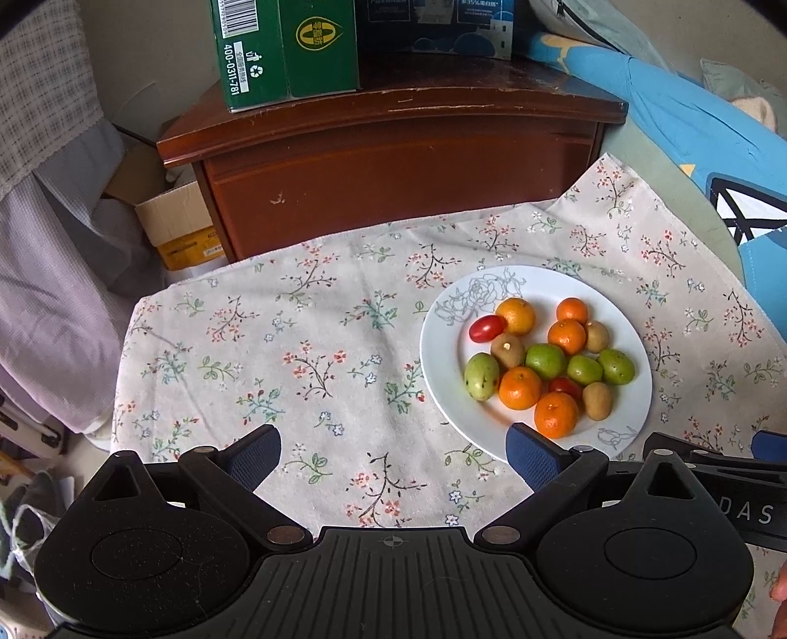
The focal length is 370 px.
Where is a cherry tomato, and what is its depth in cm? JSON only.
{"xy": [487, 327], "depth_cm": 28.0}
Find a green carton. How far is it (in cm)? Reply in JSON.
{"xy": [280, 49], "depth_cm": 20.7}
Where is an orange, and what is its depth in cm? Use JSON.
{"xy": [556, 413], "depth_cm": 22.7}
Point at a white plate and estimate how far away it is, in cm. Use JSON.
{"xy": [446, 347], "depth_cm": 28.6}
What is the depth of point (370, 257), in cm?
35.5
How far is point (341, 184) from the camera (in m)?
0.331
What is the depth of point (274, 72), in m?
0.222
